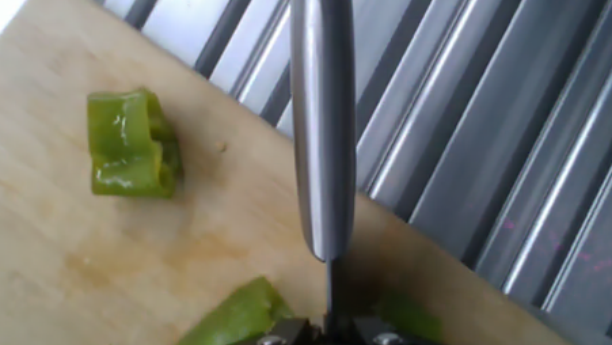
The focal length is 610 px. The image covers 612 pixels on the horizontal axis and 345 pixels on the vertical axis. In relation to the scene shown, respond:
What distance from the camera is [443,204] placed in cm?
29.7

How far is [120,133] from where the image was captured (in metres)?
0.260

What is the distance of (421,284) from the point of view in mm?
279

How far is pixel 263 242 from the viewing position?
0.278 meters

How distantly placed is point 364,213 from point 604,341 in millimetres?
134

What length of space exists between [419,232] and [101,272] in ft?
0.475

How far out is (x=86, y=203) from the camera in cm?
28.2

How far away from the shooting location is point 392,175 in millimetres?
298

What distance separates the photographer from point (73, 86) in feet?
0.930

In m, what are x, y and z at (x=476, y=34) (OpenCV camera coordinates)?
(0.085, -0.068, 0.299)

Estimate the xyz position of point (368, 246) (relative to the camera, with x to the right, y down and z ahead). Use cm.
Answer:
(2.9, 3.4, 28.0)

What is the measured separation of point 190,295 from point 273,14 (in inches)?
5.48

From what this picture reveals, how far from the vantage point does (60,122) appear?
0.283 metres

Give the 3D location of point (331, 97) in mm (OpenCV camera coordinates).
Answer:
(6, -19, 153)

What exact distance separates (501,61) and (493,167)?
53 millimetres

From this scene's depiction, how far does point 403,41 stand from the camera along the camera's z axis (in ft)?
0.985

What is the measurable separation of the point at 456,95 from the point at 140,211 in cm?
15.9

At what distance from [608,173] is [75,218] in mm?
253
